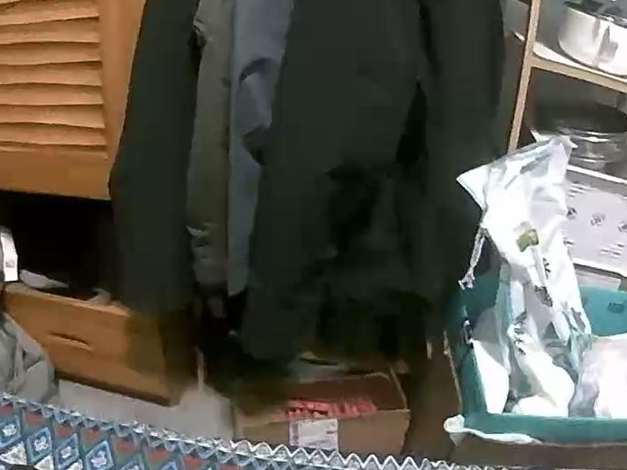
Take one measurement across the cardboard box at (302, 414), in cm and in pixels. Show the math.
Actual span ≈ 28.5 cm
Opposite edges: (234, 414), (409, 414)
Apparent span = 409 - 234 = 175 px
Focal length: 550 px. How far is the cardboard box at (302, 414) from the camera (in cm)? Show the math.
Depth = focal length × actual span / apparent span = 550 × 28.5 / 175 = 89.6 cm
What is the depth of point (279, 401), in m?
0.93
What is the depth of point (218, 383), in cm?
105.6
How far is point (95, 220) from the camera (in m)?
1.03
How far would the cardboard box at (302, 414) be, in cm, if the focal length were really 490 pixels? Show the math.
Depth = focal length × actual span / apparent span = 490 × 28.5 / 175 = 79.8 cm
